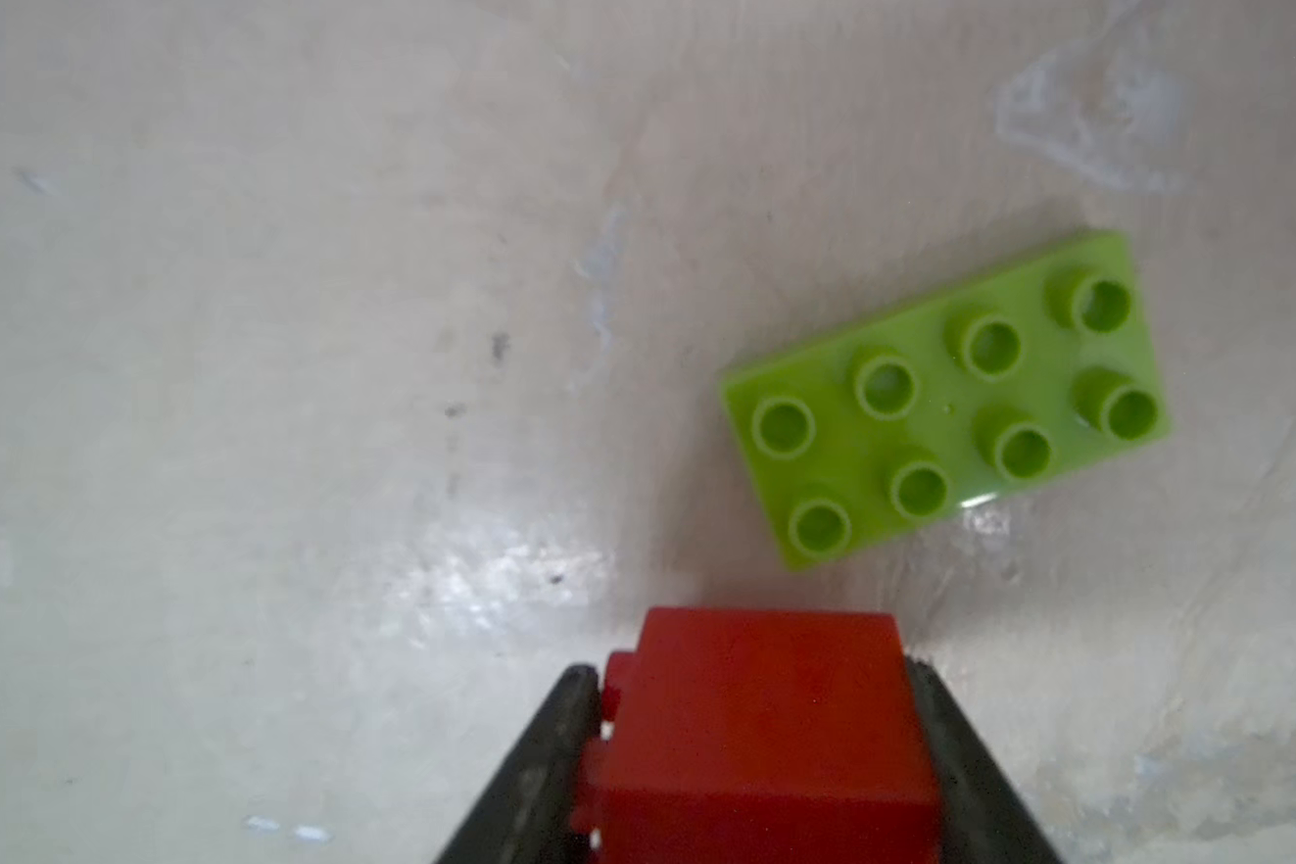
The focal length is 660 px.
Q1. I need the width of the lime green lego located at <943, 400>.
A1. 3.1 centimetres

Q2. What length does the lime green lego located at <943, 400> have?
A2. 6.3 centimetres

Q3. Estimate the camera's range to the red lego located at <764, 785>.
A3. 7.3 centimetres

